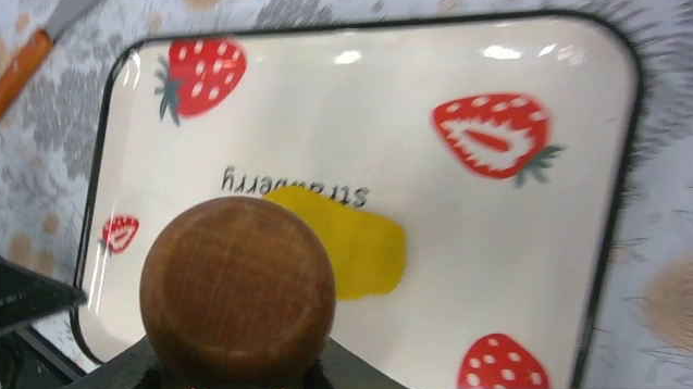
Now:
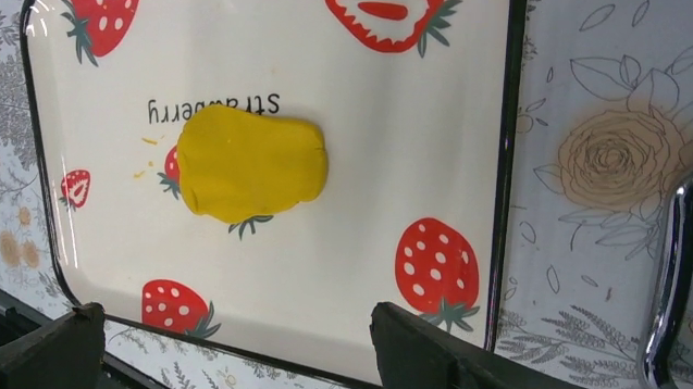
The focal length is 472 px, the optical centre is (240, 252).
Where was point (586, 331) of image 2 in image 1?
out of view
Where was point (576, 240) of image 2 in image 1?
[656, 373]
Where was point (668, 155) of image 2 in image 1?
out of view
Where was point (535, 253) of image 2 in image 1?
[613, 377]
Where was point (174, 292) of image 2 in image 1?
hidden
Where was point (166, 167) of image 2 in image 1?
hidden
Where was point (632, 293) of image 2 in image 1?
out of view
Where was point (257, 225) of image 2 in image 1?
hidden
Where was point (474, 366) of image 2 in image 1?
on the gripper
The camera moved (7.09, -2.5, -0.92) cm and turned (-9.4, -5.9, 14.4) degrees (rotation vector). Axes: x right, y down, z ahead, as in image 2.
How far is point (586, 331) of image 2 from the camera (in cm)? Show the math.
In image 1: out of view, so can't triangulate
Depth ≈ 21.4 cm
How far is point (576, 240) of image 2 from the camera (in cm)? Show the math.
In image 1: (656, 373)
Lens distortion: small
Corrected for the turn = (656, 373) rotated by (9.4, 5.9, -14.4) degrees = (755, 180)
Parallax in x = 755 - 576 = 179 px
Pixels from centre = 755 - 240 = 515 px
Depth = (focal length * move right - pixels from centre * move ahead) / parallax = (472 * 7.09 - 515 * (-0.92)) / 179 = (3346.48 - (-473.8)) / 179 = 3820.28 / 179 = 21.3 cm
